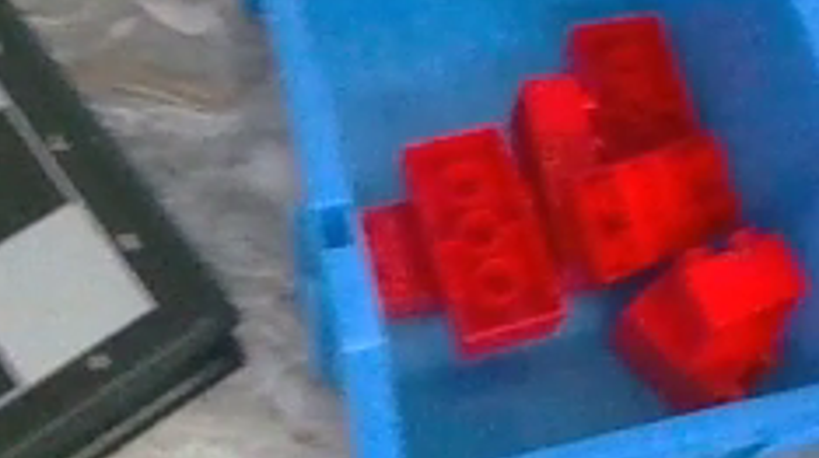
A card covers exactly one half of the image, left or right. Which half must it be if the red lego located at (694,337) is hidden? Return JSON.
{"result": "right"}
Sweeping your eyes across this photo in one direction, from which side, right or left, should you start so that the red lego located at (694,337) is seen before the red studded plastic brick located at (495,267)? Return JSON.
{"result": "right"}
